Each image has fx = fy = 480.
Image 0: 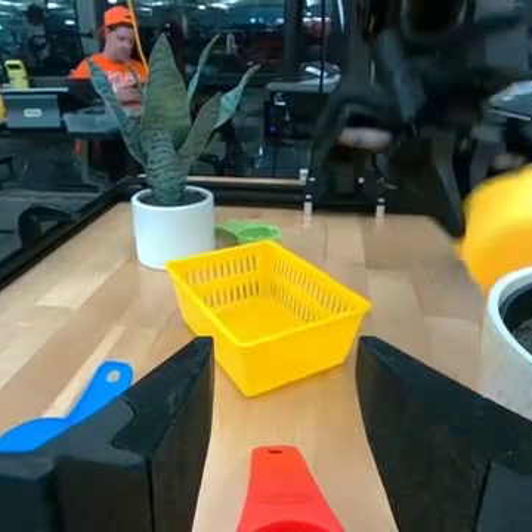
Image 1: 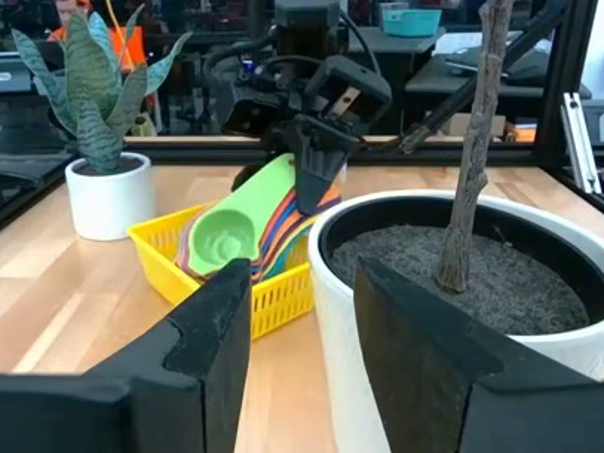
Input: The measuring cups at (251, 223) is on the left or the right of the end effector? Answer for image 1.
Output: I'm going with left.
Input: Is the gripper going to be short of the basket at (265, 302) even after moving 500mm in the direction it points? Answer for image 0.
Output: No
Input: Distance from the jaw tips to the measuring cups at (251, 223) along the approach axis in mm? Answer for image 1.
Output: Around 242mm forward.
